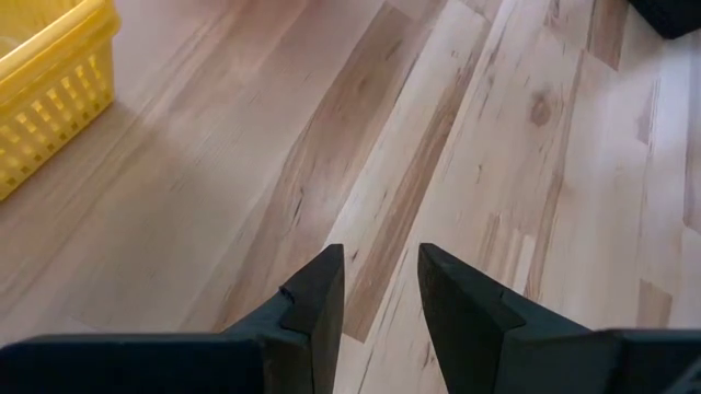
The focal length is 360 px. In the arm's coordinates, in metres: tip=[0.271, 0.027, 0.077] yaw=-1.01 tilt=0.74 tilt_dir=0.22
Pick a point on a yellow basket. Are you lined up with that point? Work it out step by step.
Yellow basket: at (44, 88)
Going straight down, the gripper lands at: (322, 289)
Offset right in the picture ≈ -0.120 m
Offset up in the picture ≈ 0.065 m
Picture right, in the arm's axes = (cos(yaw), sin(yaw)) = (cos(-1.01), sin(-1.01)) = (0.532, -0.847)
Picture up, in the arm's axes = (-sin(yaw), cos(yaw)) = (0.847, 0.532)
Move = offset right × picture right + offset up × picture up = -0.120 × (0.532, -0.847) + 0.065 × (0.847, 0.532) = (-0.009, 0.136) m
Goal = tip + move = (0.271, 0.027) + (-0.009, 0.136) = (0.262, 0.163) m
Distance to move = √((-0.009)² + 0.136²) = 0.136 m
Lined up (within 0.02 m)? 0.136 ≥ 0.02, so no
